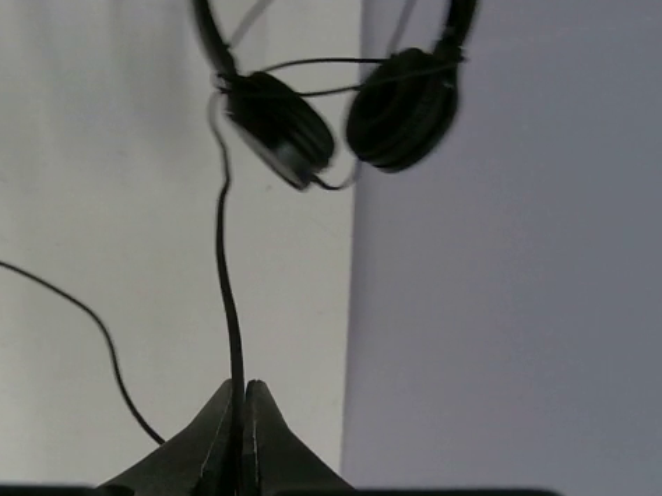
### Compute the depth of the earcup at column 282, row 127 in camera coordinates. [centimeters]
~30.0cm

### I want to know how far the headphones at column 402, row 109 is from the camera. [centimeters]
~30.4cm

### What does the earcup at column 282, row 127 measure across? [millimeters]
~39mm

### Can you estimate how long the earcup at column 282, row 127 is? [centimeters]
~6.8cm

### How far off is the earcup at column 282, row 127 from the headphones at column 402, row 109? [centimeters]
~6.8cm

